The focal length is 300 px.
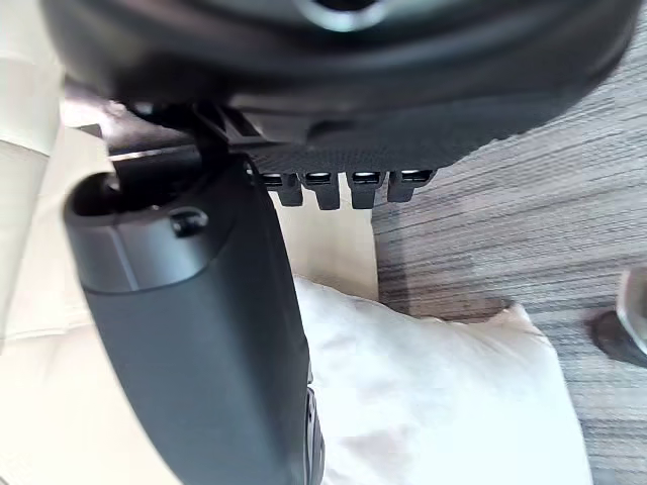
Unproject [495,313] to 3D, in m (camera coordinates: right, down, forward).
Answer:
(0.251, 0.103, 0.465)

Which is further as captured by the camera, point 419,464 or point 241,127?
point 419,464

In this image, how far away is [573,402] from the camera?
1.305 feet

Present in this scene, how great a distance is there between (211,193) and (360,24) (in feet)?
0.109

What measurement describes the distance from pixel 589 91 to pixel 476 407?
11.03 inches

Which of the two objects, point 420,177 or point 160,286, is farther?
point 420,177

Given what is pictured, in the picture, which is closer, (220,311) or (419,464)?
(220,311)

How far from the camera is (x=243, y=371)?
57mm

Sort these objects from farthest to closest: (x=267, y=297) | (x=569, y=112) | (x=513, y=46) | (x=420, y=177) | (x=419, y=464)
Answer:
(x=569, y=112) → (x=419, y=464) → (x=420, y=177) → (x=267, y=297) → (x=513, y=46)

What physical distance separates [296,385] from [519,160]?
0.566m

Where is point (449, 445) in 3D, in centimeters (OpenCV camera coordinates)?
(9.5, 16.1, 24.6)

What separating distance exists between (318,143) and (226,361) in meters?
0.048

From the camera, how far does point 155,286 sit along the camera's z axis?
0.048 m

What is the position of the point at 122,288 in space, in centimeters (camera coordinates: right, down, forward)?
(-3.3, 0.7, 4.8)

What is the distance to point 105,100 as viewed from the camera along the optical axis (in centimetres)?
4.7

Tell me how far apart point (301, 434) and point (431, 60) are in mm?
83

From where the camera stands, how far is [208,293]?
5.1 cm

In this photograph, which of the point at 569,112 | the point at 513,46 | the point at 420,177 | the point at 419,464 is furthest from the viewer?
the point at 569,112

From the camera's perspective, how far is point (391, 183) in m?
0.115

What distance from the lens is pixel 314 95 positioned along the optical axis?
0.164 ft

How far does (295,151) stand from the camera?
72 mm

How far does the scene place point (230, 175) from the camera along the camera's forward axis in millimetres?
57

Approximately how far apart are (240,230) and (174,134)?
0.019 m
